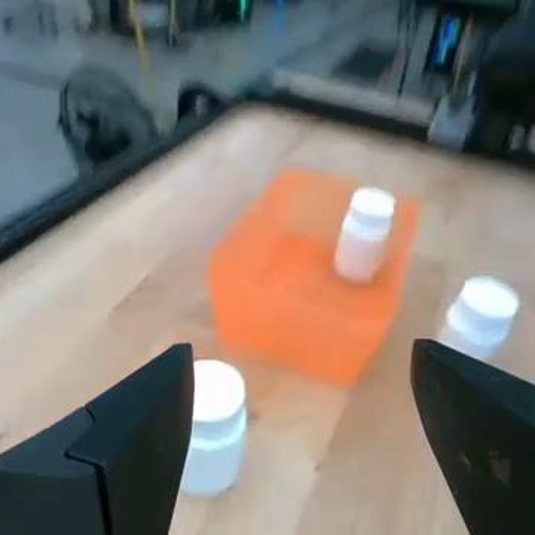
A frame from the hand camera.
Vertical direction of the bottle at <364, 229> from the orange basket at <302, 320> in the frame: up
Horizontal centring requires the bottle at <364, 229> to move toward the left.
